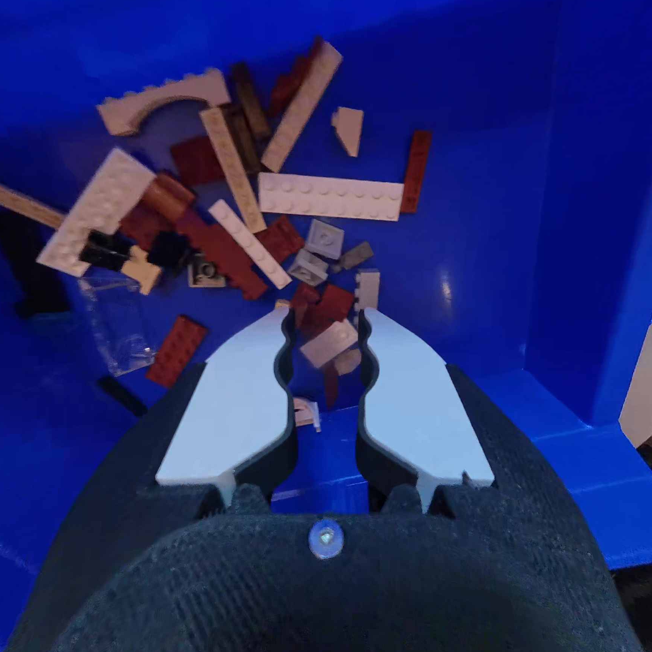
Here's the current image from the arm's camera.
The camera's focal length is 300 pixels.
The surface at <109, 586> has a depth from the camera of 1.7 inches.
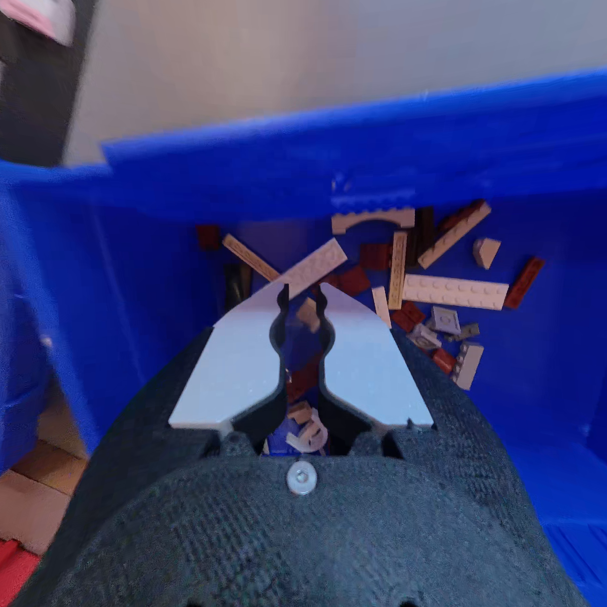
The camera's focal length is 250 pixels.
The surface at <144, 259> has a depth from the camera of 4.6 inches.
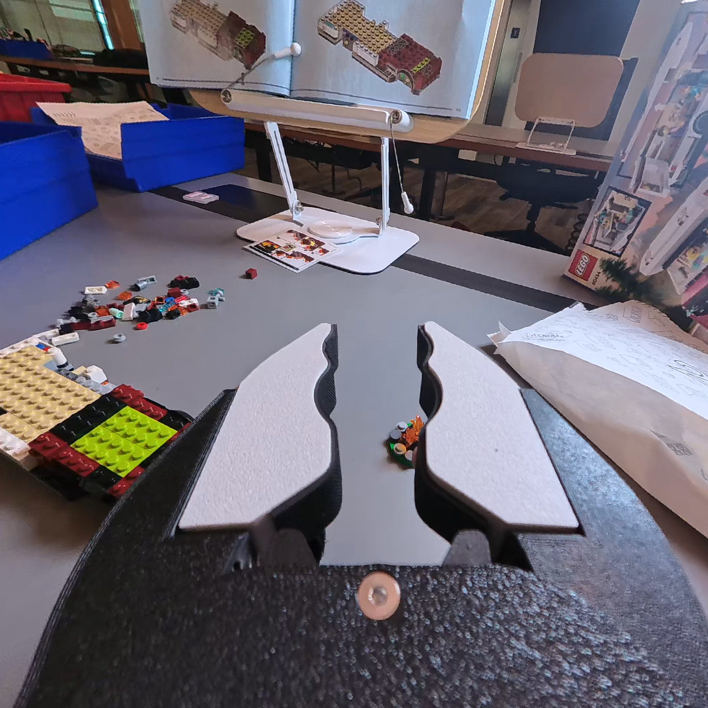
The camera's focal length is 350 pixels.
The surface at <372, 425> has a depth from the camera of 9.5 inches.
